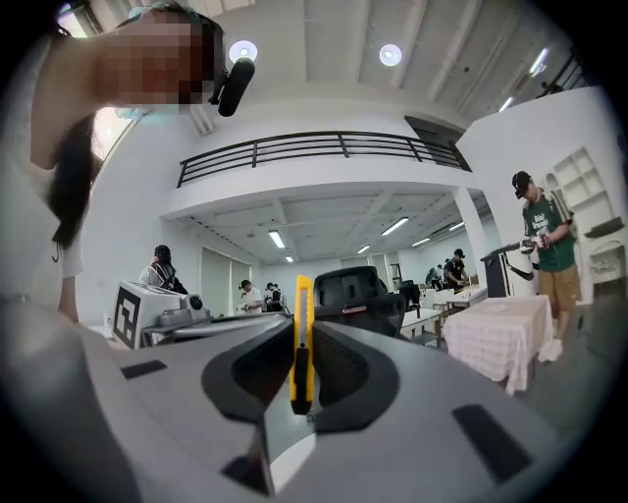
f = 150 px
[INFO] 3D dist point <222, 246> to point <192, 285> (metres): 1.4
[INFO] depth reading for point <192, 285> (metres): 2.5
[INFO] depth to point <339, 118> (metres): 2.4
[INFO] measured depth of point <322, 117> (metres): 2.4
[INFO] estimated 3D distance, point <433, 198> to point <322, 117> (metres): 3.0
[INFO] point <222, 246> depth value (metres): 3.7
